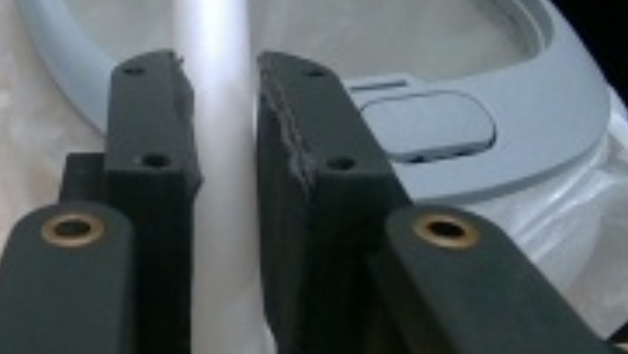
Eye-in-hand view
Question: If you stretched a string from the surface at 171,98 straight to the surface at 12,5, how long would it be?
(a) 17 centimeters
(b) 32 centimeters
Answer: a

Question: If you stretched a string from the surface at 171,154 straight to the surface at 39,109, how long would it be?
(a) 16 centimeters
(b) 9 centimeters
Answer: a

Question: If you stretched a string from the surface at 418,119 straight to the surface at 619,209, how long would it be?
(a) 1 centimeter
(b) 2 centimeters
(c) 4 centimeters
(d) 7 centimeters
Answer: d

